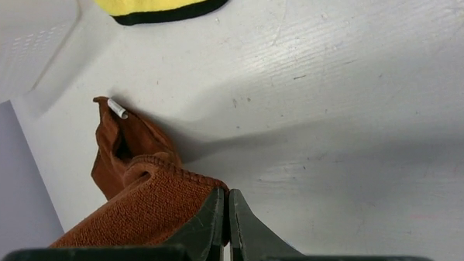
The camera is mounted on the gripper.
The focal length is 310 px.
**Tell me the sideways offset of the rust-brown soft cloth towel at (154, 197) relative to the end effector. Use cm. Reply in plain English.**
It's 3.7 cm left.

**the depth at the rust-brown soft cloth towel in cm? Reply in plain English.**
Estimated at 15.5 cm.

